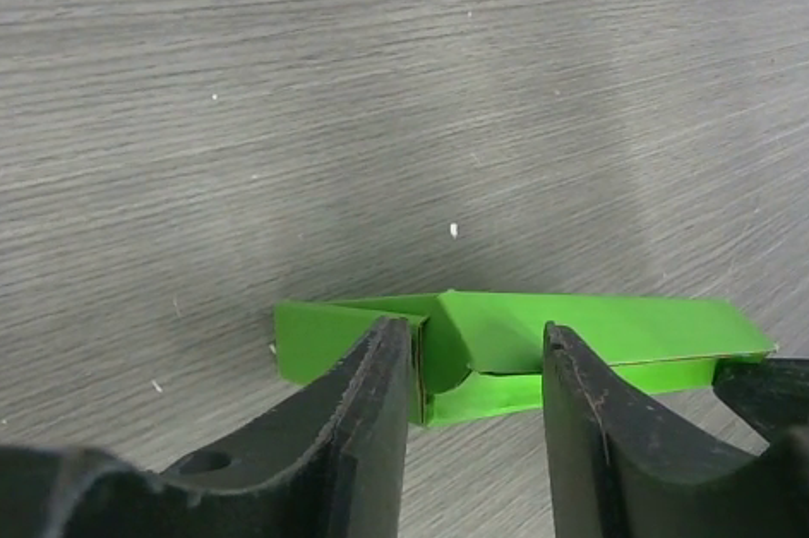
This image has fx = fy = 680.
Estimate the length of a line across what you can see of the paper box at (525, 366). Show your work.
Real size: about 2.9 cm
Opposite edges: (520, 295), (528, 408)
Size in pixels = sqrt((528 - 520)^2 + (408 - 295)^2) = 113 px
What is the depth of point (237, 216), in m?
0.20
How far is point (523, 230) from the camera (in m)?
0.28
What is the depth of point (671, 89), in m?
0.34
